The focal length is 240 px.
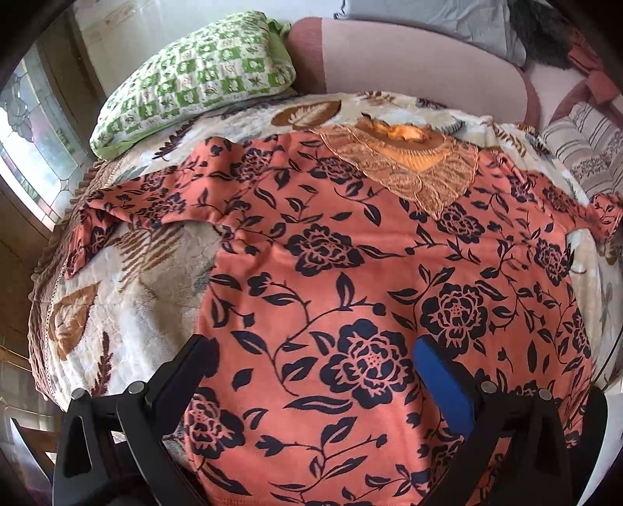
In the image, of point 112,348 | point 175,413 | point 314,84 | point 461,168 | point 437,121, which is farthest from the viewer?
point 314,84

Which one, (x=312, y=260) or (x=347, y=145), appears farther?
(x=347, y=145)

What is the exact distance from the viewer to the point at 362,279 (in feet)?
0.648

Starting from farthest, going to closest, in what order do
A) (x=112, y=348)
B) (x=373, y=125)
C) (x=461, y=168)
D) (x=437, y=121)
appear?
1. (x=437, y=121)
2. (x=373, y=125)
3. (x=461, y=168)
4. (x=112, y=348)

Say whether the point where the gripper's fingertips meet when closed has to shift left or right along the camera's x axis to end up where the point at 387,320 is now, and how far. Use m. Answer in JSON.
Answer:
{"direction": "right", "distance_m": 0.060}

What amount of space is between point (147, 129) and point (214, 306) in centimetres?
47.8

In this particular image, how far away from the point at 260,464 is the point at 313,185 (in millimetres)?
296

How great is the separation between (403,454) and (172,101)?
64.7 cm

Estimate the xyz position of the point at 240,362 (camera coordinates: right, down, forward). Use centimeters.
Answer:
(-5.8, 7.9, 18.1)

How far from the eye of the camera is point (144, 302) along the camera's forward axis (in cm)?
18.9

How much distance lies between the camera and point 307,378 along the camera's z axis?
175 millimetres

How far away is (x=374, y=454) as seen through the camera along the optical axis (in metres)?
0.143

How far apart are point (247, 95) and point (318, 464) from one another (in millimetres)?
591

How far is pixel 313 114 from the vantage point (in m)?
0.397

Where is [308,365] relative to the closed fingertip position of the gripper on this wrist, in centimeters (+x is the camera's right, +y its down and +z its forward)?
(-0.2, 4.3, 4.9)

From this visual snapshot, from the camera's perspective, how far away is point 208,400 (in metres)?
0.161

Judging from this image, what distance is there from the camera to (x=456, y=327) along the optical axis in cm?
18.0

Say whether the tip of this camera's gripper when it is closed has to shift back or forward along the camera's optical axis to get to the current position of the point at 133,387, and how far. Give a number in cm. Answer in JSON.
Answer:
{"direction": "back", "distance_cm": 7.0}

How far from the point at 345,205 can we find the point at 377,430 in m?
0.233

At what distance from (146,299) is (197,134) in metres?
0.365

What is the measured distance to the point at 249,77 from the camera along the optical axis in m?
0.356

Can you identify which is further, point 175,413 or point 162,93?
point 162,93

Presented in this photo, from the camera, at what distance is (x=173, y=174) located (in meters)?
0.321

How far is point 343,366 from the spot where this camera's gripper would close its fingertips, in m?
0.069

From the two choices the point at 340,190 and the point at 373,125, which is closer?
the point at 340,190

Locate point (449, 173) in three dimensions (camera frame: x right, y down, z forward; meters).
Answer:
(0.207, -0.140, 0.293)

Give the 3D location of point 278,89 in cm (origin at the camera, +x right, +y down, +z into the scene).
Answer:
(-6.8, -37.7, 39.9)
